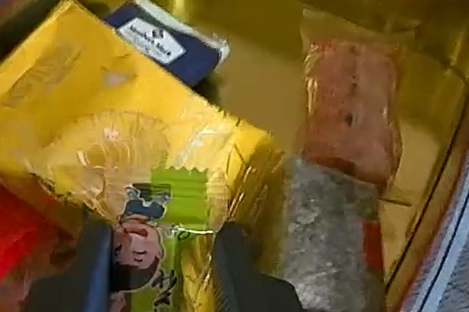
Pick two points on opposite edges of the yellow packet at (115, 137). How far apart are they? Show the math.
Physical size ≈ 5.6 cm
Opposite edges: (56, 222), (163, 69)
Size in the image = √((163 − 56)² + (222 − 69)²) = 187 px
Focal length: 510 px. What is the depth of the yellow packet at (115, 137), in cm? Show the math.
Depth = focal length × physical size / size in the image = 510 × 5.6 / 187 = 15.3 cm
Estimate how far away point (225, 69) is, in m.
0.235
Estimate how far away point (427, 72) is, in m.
0.221
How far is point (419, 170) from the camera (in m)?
0.189
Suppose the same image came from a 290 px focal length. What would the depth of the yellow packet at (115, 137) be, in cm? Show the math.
Depth = focal length × physical size / size in the image = 290 × 5.6 / 187 = 8.7 cm
